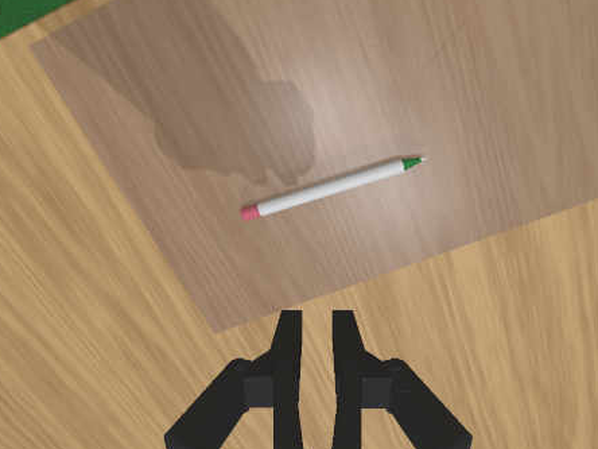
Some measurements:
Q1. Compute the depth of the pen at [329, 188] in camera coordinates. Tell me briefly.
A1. Approximately 254 mm.

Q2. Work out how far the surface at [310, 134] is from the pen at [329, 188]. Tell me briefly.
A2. Best guess: 41 mm.

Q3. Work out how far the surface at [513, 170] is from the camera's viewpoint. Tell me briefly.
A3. About 252 mm from the camera.

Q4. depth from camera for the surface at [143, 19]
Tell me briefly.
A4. Approximately 231 mm.

